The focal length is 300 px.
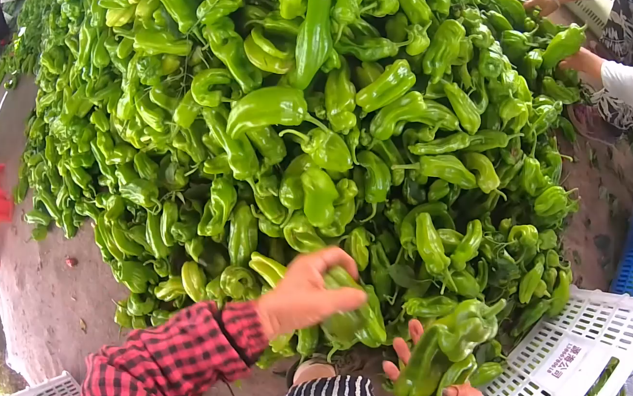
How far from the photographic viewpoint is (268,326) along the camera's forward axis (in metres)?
0.265

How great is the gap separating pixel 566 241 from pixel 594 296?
0.177 m

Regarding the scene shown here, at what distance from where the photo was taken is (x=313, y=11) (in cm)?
32.9

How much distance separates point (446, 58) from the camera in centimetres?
42.0

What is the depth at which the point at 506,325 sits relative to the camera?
51.2 centimetres

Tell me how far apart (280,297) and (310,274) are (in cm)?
3.8

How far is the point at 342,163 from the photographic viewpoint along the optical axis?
0.453 m

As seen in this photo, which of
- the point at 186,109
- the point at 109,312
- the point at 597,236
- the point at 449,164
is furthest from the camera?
the point at 109,312

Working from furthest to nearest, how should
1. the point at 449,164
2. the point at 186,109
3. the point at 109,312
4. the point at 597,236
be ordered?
the point at 109,312, the point at 597,236, the point at 449,164, the point at 186,109

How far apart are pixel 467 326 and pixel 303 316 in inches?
6.14

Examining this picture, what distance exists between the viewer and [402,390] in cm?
26.4

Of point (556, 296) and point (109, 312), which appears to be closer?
point (556, 296)

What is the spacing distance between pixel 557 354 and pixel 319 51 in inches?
27.12

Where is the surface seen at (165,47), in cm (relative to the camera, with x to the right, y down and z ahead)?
(-23.7, -24.1, 38.1)

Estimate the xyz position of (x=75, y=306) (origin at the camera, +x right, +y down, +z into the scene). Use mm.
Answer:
(-765, 325, 658)

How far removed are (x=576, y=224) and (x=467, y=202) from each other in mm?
345

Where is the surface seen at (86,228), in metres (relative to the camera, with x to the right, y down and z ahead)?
(-0.674, 0.076, 0.671)

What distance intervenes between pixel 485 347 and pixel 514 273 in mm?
166

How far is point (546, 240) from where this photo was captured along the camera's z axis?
47.9 centimetres

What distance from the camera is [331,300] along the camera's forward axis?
276 mm

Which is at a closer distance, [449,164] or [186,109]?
[186,109]

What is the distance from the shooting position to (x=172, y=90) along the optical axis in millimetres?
465
